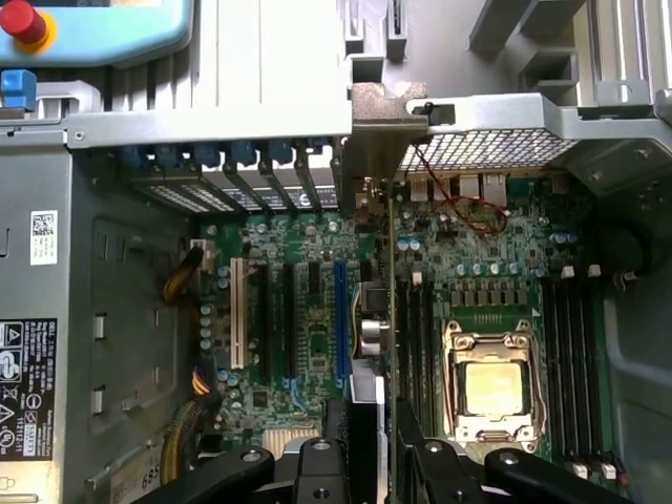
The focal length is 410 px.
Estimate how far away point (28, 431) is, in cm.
18.7
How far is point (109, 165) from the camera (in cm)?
22.7
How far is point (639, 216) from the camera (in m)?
0.28
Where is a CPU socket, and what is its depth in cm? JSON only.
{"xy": [496, 404], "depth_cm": 31.5}
